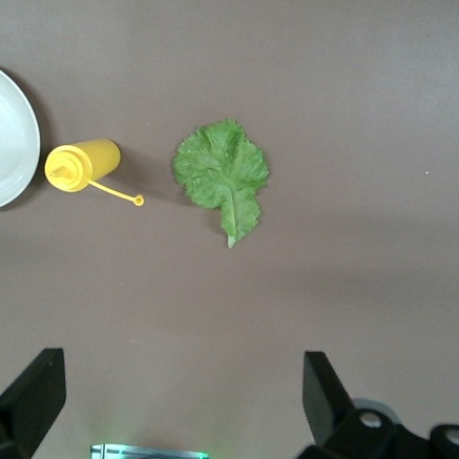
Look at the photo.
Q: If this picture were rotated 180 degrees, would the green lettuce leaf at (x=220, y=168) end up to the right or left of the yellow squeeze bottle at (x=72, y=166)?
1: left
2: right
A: 1
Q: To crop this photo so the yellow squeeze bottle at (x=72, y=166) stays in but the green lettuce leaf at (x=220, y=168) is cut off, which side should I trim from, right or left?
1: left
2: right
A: 2
